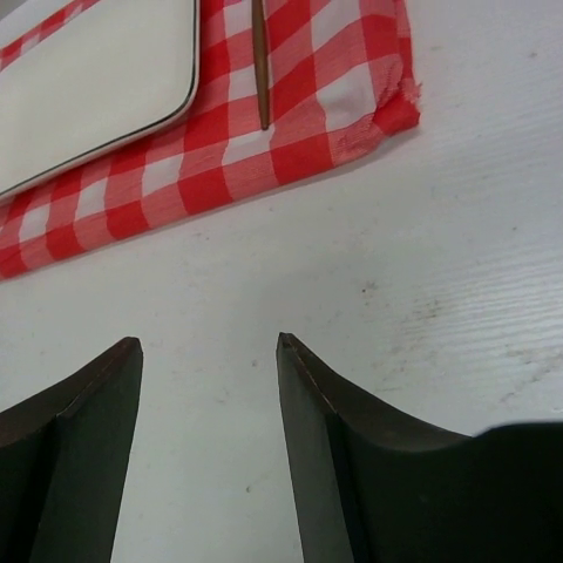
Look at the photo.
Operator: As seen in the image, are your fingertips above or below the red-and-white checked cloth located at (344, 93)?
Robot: The fingertips appear below the red-and-white checked cloth located at (344, 93) in the image.
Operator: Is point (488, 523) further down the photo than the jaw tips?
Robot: Yes.
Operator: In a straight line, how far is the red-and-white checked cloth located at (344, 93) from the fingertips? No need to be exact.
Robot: Around 0.16 meters to the red-and-white checked cloth located at (344, 93).
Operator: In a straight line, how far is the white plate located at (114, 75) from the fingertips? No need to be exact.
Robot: Around 0.30 meters to the white plate located at (114, 75).
